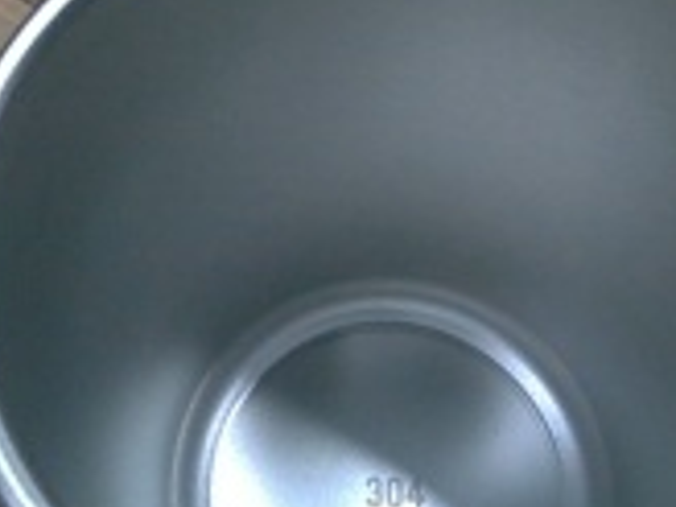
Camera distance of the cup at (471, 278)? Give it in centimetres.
Close to 12.1 centimetres.

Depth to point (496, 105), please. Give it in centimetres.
About 10.0 centimetres from the camera.

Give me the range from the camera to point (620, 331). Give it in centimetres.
It's 10.6 centimetres away.

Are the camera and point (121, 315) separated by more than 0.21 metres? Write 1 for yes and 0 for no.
0

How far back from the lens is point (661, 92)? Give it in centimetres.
About 9.1 centimetres from the camera.

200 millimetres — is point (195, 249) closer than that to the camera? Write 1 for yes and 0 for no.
1

